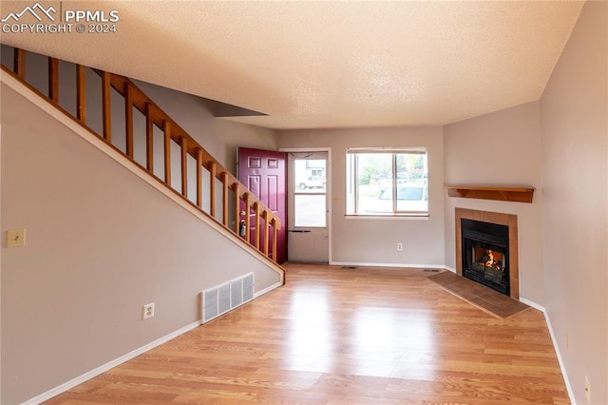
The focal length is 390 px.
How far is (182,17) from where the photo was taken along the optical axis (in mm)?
2064

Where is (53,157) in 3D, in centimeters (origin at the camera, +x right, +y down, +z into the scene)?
(-163, -29, 255)

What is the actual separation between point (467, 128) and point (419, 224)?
1.68 metres

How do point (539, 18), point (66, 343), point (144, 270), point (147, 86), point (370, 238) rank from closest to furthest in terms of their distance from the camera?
point (539, 18)
point (66, 343)
point (144, 270)
point (147, 86)
point (370, 238)

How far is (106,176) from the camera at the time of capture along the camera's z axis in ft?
9.54

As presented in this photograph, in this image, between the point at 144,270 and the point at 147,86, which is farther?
the point at 147,86

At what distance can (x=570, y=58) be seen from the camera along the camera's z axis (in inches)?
91.5

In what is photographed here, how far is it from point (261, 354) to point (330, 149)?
160 inches

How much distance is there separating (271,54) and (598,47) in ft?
5.99

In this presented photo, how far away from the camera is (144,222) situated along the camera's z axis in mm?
3246

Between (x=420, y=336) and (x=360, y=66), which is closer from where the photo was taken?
(x=360, y=66)

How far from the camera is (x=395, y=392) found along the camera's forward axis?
2.58 meters

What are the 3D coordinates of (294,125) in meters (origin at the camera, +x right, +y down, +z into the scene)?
(-0.14, -1.20, 6.03)

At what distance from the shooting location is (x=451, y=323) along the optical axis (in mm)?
3832

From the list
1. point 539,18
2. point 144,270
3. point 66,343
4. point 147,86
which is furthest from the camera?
point 147,86

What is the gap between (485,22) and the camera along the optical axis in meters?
2.14

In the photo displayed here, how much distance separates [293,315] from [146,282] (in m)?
1.59

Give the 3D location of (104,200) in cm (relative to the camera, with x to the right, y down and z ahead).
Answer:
(-148, -2, 290)

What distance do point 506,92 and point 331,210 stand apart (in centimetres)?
344

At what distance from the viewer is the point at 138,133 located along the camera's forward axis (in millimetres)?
4133

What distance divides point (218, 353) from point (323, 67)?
244 cm

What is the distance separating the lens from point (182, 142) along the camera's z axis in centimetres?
382

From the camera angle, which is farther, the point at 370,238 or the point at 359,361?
the point at 370,238
